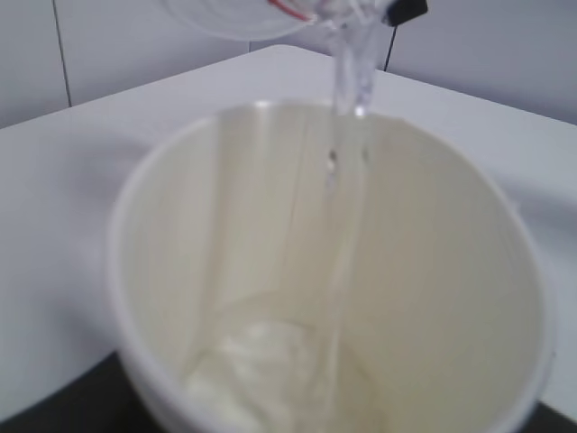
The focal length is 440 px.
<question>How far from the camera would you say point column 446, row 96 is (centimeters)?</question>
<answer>I'd estimate 60.8 cm.</answer>
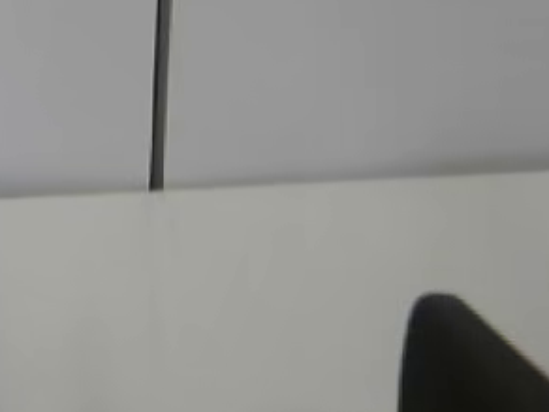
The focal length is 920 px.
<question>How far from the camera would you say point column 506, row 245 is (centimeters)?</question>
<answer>I'd estimate 52.5 cm.</answer>
